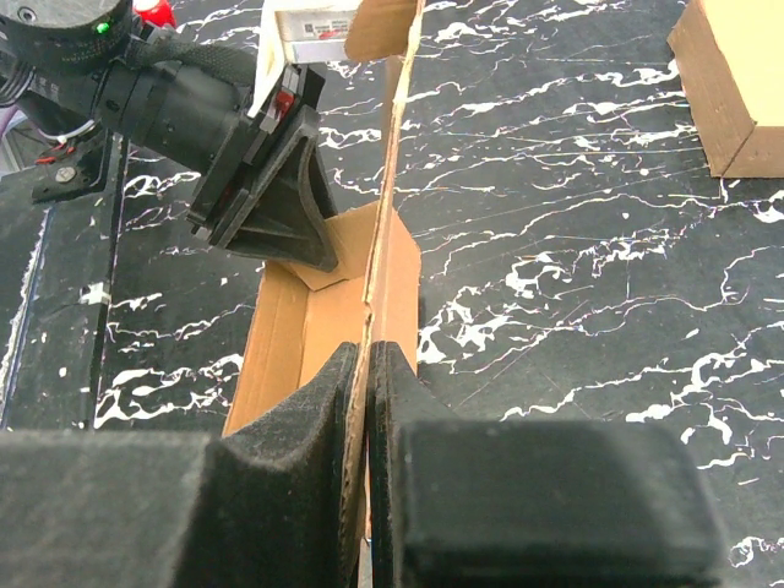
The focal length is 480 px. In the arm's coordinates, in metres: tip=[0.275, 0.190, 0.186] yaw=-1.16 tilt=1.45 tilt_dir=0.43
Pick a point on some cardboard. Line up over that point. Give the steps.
Cardboard: at (725, 42)
Spot straight below the gripper: (409, 476)
Offset right in the picture: about 0.263 m
Offset up in the picture: about 0.301 m
Picture right, in the arm's axes = (cos(yaw), sin(yaw)) = (cos(-1.16), sin(-1.16)) = (0.399, -0.917)
Picture up, in the arm's axes = (-sin(yaw), cos(yaw)) = (0.917, 0.399)
Move = offset right * picture right + offset up * picture up = 0.263 * (0.399, -0.917) + 0.301 * (0.917, 0.399) = (0.381, -0.121) m
Target = tip + move = (0.275, 0.190) + (0.381, -0.121) = (0.656, 0.069) m
Distance to move = sqrt(0.381^2 + (-0.121)^2) = 0.400 m
Already lined up (within 0.02 m)? 0.400 >= 0.02, so no
